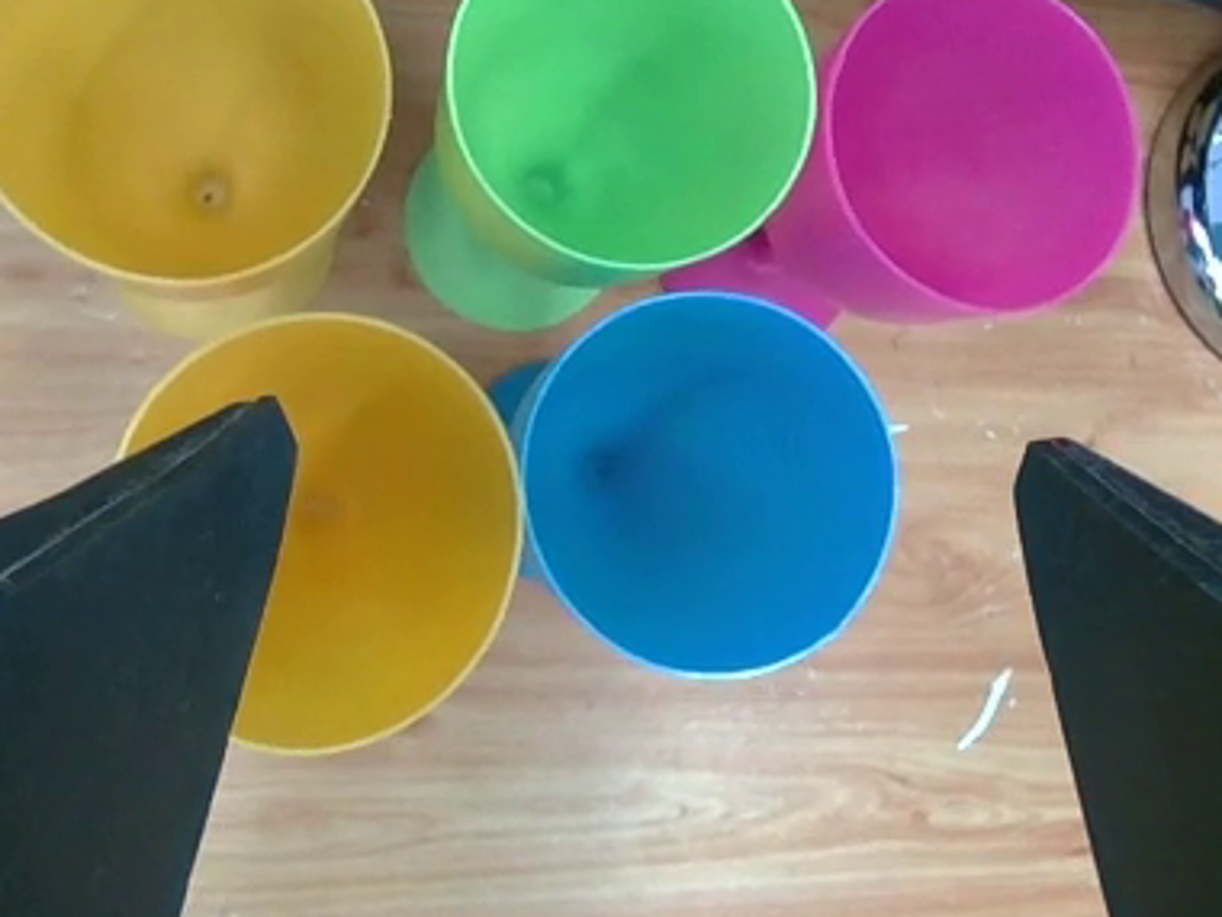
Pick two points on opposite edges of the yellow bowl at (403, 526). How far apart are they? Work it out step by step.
Real span ≈ 8.4 cm
Opposite edges: (265, 321), (422, 712)
Apparent span = √((422 − 265)² + (712 − 321)²) = 421 px
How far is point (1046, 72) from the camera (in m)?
0.318
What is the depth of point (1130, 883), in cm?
11.2
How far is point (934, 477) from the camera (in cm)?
46.3
